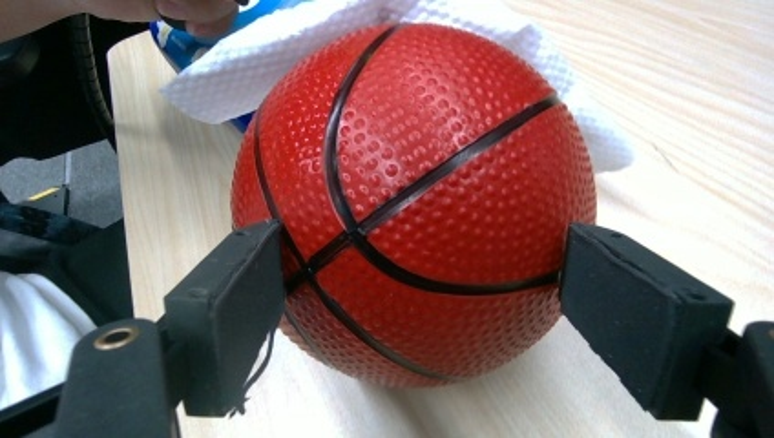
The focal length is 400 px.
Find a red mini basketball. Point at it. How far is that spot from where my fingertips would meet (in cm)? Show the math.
Where the fingertips would meet: at (417, 241), depth ≈ 11.2 cm
Red mini basketball: at (415, 165), depth ≈ 8.3 cm
Ahead = object depth - fingertip depth = 8.3 - 11.2 = -2.9 cm
Right of the fingertips ≈ -0.3 cm
Down from the fingertips ≈ -1.8 cm
Total distance = sqrt(ahead^2 + right^2 + down^2) = sqrt((-2.9)^2 + (-0.3)^2 + (-1.8)^2) = 3.4 cm
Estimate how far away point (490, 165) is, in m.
0.084
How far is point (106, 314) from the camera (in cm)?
30.4
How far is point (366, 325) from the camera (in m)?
0.089
